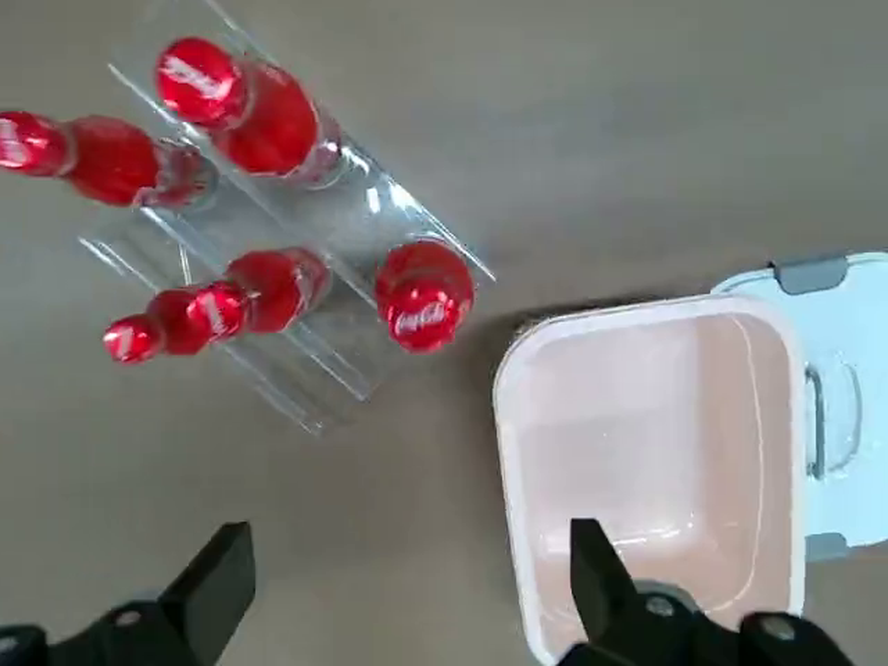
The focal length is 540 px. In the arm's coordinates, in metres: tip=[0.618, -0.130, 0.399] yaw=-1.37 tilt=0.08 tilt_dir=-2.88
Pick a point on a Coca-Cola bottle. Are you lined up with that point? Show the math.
Coca-Cola bottle: at (254, 110)
Where the gripper would land: (436, 314)
Offset right in the picture ≈ -0.065 m
Offset up in the picture ≈ 0.131 m
Picture right, in the arm's axes = (cos(yaw), sin(yaw)) = (cos(-1.37), sin(-1.37)) = (0.199, -0.980)
Picture up, in the arm's axes = (-sin(yaw), cos(yaw)) = (0.980, 0.199)
Move = offset right · picture right + offset up · picture up = -0.065 · (0.199, -0.980) + 0.131 · (0.980, 0.199) = (0.115, 0.090) m
Goal = tip + move = (0.618, -0.130) + (0.115, 0.090) = (0.733, -0.040) m
Distance to move = √(0.115² + 0.090²) = 0.146 m
Lined up (within 0.02 m)? 0.146 ≥ 0.02, so no
